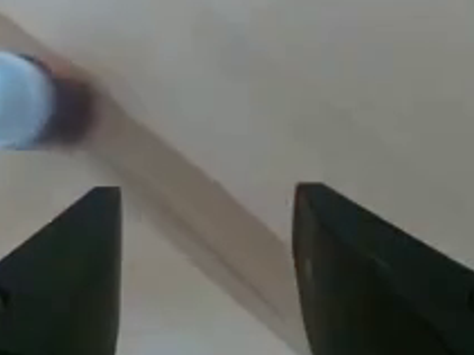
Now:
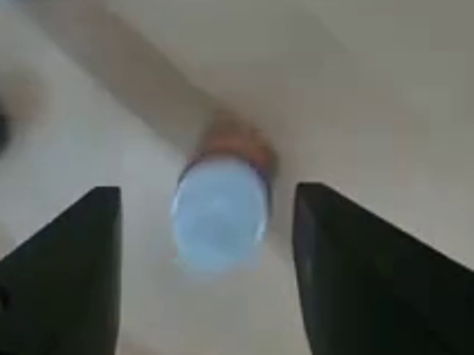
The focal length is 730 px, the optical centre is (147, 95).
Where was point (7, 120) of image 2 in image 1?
out of view
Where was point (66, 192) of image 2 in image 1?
out of view
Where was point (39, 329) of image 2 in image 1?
on the gripper
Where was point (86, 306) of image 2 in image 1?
on the gripper
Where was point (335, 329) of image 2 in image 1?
on the gripper
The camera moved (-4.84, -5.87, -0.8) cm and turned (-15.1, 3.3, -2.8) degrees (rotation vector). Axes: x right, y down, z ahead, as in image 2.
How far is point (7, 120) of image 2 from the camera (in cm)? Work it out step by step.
In image 1: out of view, so can't triangulate
Depth by eye ≈ 17.6 cm
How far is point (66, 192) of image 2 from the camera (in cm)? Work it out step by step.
In image 1: out of view, so can't triangulate
Depth by eye ≈ 17.6 cm
